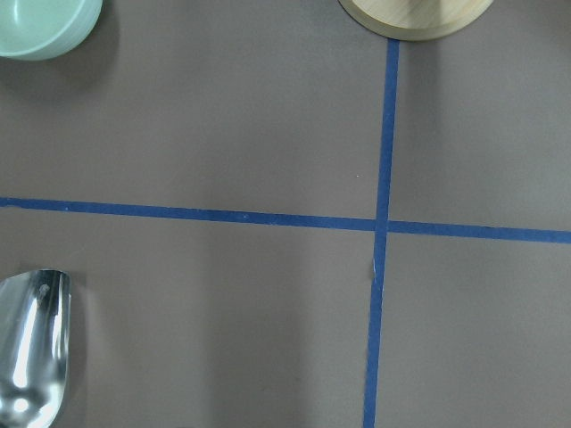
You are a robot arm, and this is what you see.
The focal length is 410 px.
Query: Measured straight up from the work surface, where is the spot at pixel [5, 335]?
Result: About 1.9 centimetres
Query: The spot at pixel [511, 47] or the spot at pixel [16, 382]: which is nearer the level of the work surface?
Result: The spot at pixel [511, 47]
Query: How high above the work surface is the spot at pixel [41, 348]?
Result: About 1.7 centimetres
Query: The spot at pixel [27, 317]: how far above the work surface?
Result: About 1.5 centimetres
